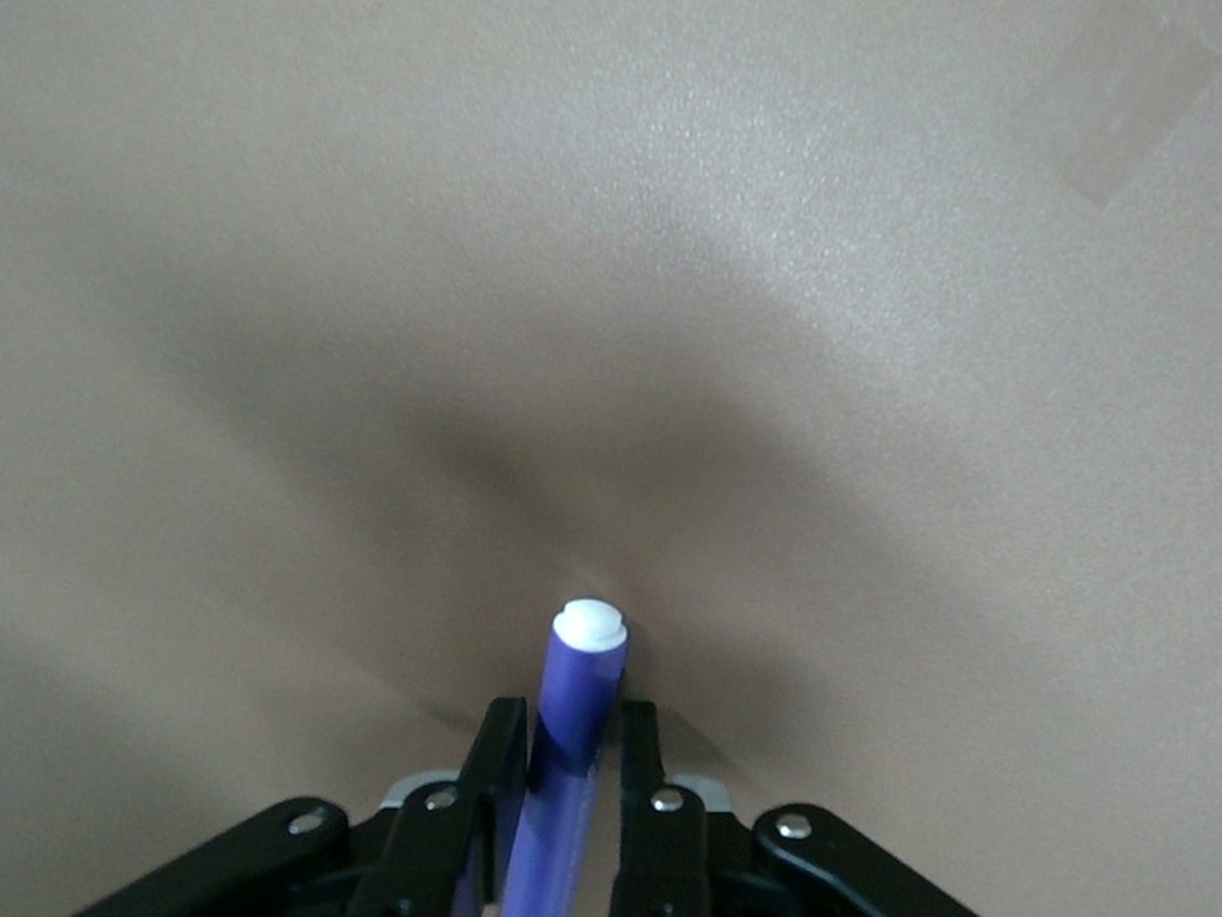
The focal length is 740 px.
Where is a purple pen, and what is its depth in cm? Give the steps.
Position in the image: (587, 648)
Edge pixels: (530, 754), (596, 767)
Span in the image = sqrt((596 - 530)**2 + (767 - 754)**2) = 67 px
Real span ~ 1.4 cm
Depth = focal length * real span / span in the image = 740 * 1.4 / 67 = 15.5 cm
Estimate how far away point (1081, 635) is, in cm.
14.9
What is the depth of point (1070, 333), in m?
0.136
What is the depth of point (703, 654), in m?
0.156
